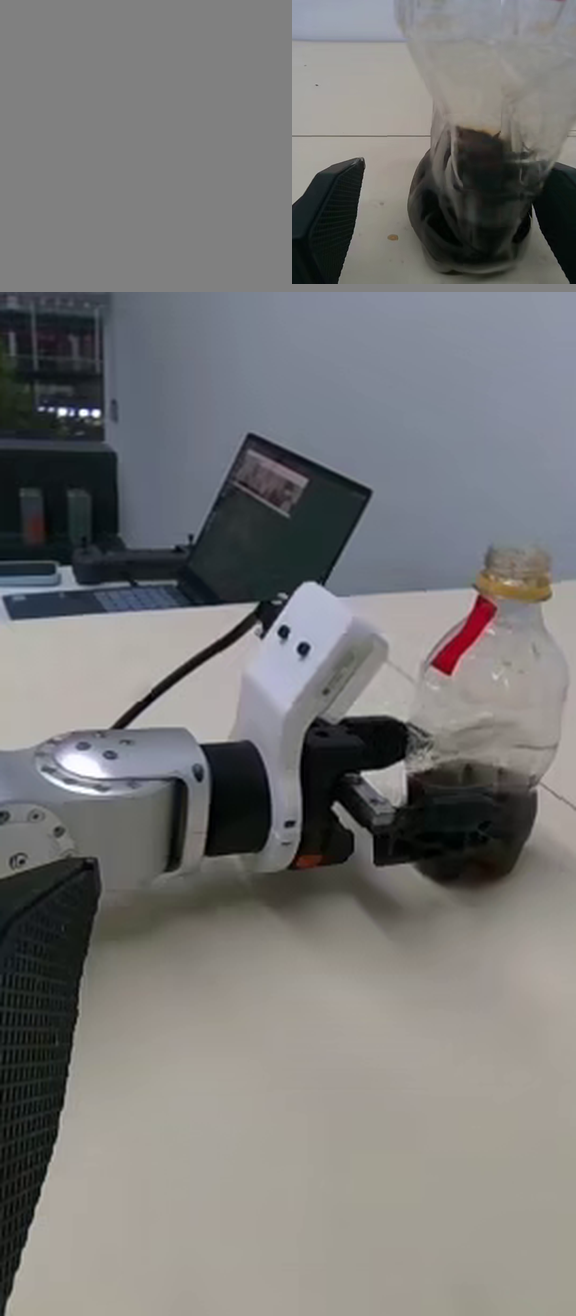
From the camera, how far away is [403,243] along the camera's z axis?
9.9cm

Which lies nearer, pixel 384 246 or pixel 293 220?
pixel 293 220

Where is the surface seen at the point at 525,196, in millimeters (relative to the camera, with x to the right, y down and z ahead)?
(29, 17, 74)

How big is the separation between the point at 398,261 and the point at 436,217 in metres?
0.032

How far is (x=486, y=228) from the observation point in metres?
0.070

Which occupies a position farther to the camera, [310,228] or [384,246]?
[384,246]

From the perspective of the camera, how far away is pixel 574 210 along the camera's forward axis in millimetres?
70

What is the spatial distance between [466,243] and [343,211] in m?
0.041

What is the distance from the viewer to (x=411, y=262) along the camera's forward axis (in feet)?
0.307

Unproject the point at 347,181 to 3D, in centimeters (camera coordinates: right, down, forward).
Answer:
(-3.0, 1.4, 7.9)

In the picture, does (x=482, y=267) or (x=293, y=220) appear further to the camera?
(x=482, y=267)

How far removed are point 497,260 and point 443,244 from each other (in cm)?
1.9

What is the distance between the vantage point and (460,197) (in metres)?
0.068

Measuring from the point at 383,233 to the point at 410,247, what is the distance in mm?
13

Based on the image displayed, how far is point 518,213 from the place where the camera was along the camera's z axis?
73mm

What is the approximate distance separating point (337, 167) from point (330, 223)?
0.021 m

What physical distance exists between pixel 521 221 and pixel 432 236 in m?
0.030

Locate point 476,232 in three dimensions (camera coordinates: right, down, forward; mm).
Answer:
(13, 27, 71)

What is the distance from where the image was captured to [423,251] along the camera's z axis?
0.319ft

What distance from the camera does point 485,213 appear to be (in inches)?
2.69

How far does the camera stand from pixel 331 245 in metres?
0.066
